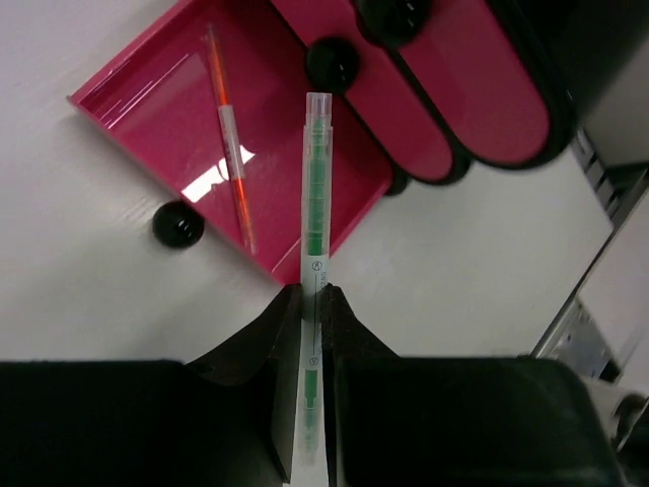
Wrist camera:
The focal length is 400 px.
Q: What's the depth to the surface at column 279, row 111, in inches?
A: 11.1 in
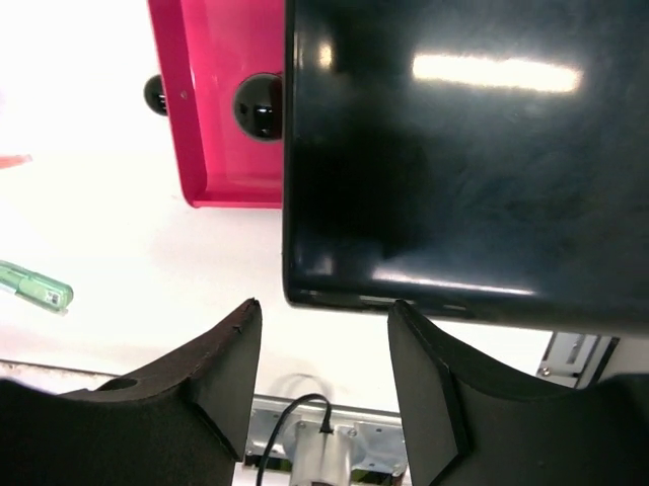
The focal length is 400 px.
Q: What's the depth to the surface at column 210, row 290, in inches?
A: 15.9 in
